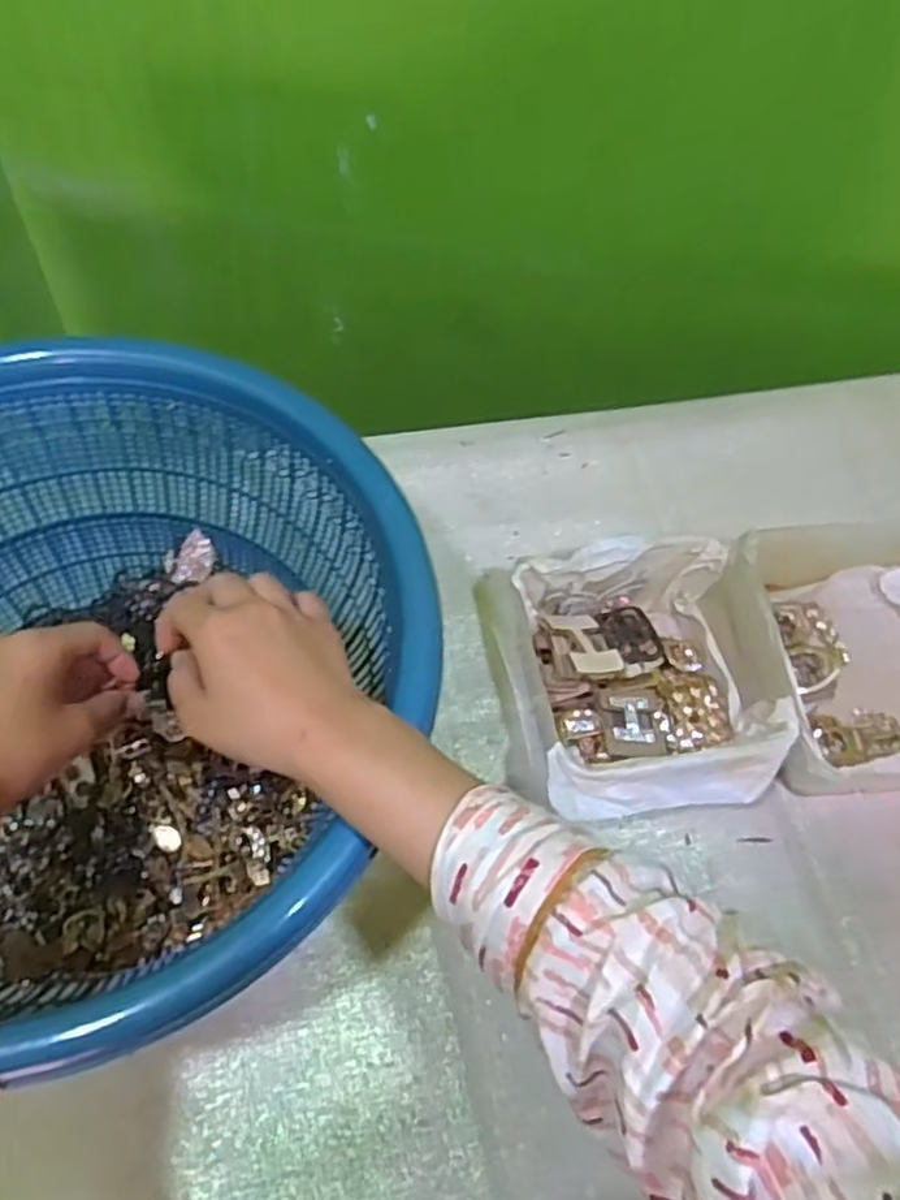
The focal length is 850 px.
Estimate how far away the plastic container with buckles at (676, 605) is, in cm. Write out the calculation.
Endpoints: (491, 678), (788, 678)
True size ≈ 20.6 cm
Size in the image = 788 - 491 = 297 px
Depth = focal length × true size / size in the image = 850 × 20.6 / 297 = 59.0 cm
